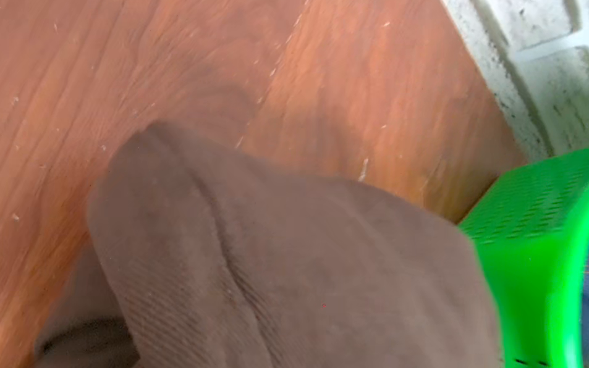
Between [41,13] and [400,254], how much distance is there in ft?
0.534

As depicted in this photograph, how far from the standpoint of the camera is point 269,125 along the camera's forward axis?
243 mm

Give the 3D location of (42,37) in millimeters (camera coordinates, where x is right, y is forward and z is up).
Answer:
(-98, 151, 55)

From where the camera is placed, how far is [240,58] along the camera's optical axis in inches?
9.09

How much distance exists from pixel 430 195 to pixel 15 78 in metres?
0.311

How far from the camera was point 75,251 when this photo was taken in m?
0.151

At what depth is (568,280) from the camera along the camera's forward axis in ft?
0.849

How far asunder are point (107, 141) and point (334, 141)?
15.6 centimetres

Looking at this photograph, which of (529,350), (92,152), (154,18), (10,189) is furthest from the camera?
(529,350)

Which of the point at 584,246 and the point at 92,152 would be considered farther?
the point at 584,246

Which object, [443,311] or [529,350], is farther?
[529,350]

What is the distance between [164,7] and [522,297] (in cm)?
24.3

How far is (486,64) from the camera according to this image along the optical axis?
0.442m

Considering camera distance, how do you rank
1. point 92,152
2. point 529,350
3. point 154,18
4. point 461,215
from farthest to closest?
point 461,215
point 529,350
point 154,18
point 92,152

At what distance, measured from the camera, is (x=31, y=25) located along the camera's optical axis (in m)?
0.148

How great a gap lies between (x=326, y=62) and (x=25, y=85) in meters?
0.186

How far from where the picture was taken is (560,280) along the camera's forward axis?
0.259 meters

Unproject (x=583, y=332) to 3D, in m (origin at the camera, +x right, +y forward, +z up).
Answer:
(0.153, 0.279, -0.080)

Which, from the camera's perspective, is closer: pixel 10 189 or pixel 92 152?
pixel 10 189

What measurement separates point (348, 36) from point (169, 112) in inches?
5.95

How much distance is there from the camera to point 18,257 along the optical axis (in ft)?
0.440

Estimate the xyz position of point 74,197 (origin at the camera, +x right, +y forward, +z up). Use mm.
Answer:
(-89, 154, -4)

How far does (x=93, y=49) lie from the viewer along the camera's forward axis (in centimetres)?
16.7
